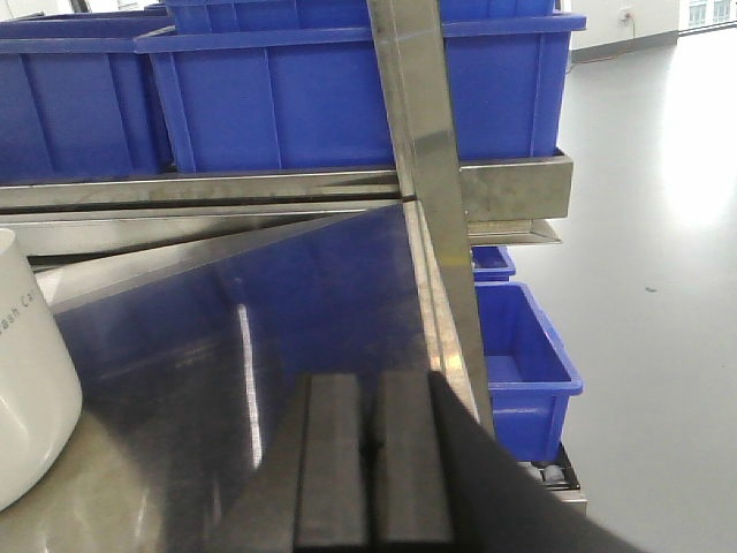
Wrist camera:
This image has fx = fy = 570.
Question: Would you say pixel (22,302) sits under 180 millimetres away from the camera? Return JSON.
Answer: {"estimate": false}

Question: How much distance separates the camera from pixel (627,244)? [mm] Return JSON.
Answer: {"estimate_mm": 2144}

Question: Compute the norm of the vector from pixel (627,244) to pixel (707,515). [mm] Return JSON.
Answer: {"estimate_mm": 1165}

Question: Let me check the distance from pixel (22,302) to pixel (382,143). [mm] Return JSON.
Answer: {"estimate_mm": 413}

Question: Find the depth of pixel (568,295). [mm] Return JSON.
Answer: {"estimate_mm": 1876}

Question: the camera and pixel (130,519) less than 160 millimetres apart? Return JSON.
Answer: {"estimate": false}

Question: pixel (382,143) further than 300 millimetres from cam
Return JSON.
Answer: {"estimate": true}

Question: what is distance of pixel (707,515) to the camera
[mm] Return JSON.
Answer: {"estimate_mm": 1162}

